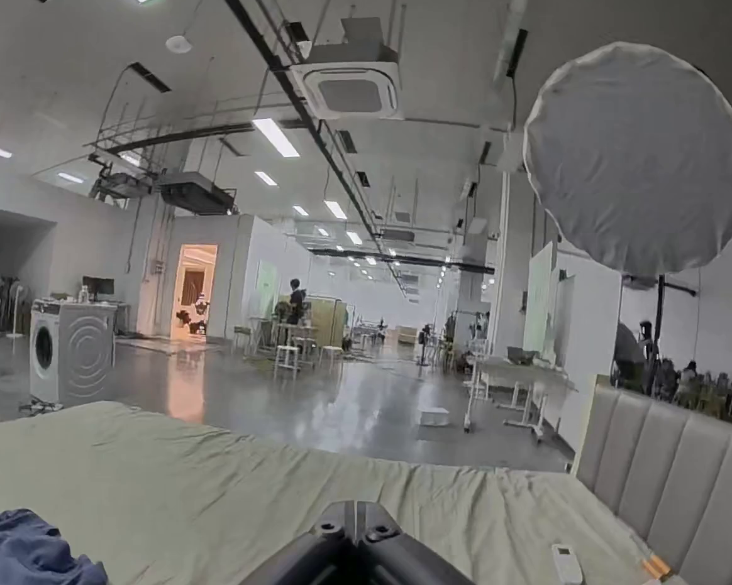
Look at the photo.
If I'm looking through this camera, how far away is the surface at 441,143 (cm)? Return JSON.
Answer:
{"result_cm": 731.0}
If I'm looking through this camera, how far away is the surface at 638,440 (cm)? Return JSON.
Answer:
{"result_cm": 72.9}
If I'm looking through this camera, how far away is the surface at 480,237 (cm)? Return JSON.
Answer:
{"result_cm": 805.7}
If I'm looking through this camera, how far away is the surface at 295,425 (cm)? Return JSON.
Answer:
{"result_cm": 294.9}
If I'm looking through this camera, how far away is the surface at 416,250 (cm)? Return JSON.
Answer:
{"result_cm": 842.8}
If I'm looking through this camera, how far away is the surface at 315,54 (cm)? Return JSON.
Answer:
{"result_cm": 307.9}
